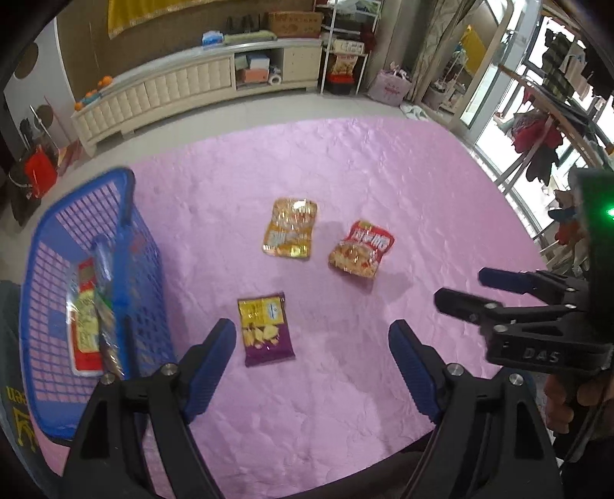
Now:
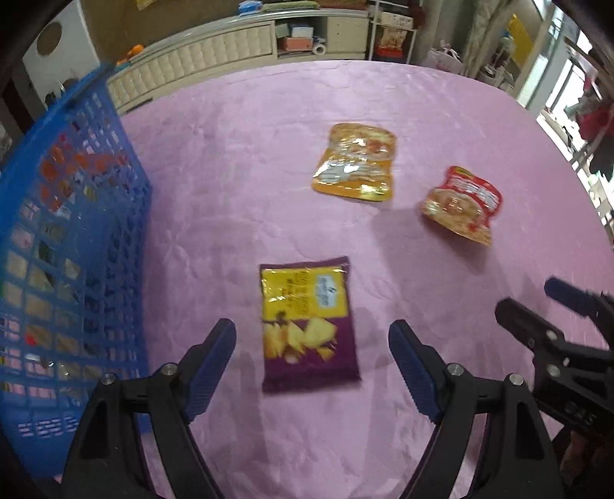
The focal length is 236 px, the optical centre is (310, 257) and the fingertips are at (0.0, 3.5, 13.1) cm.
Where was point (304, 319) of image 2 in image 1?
[262, 325]
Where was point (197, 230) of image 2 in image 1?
[197, 281]
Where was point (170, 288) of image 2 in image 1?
[188, 318]
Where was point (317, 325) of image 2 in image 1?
[269, 328]
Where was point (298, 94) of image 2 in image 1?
[253, 170]
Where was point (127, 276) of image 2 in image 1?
[159, 313]
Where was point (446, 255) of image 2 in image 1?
[344, 285]
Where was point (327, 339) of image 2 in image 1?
[275, 335]
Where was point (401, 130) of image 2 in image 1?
[324, 196]
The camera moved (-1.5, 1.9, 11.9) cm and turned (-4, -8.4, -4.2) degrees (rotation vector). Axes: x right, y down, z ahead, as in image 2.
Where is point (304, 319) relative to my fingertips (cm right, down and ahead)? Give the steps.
Match in image 1: (262, 325)
Lens distortion: too large to triangulate
Estimated depth ≈ 12.1 cm
Right of the camera = (x − centre x) × depth / focal length = (304 − 310) × 12.1 / 236 = -0.3 cm
Down from the camera = (y − centre y) × depth / focal length = (319 − 257) × 12.1 / 236 = 3.2 cm
Offset = (right, down, depth) − fingertips = (-0.3, 3.2, 12.1) − (0.0, 3.5, 13.1) = (-0.3, -0.3, -1.0) cm
Between the fingers? yes
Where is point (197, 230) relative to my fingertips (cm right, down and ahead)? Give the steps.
Match in image 1: (197, 281)
Lens distortion: too large to triangulate
Estimated depth ≈ 14.7 cm
Right of the camera ≈ -7.7 cm
Down from the camera ≈ -1.8 cm
Offset = (right, down, depth) − fingertips = (-7.7, -1.8, 14.7) − (0.0, 3.5, 13.1) = (-7.7, -5.3, 1.6) cm
Between the fingers? no
